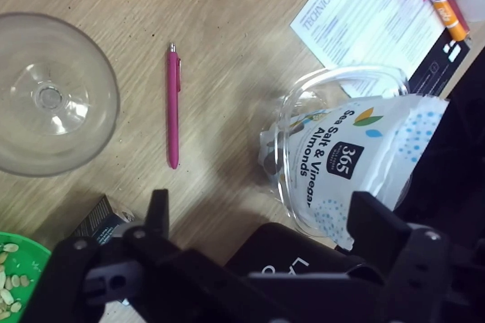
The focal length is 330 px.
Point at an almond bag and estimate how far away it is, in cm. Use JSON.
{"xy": [337, 157], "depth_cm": 34.8}
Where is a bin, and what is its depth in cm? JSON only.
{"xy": [285, 250], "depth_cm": 39.4}
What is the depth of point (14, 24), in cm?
14.1
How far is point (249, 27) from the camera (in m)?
0.41
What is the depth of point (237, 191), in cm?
44.7
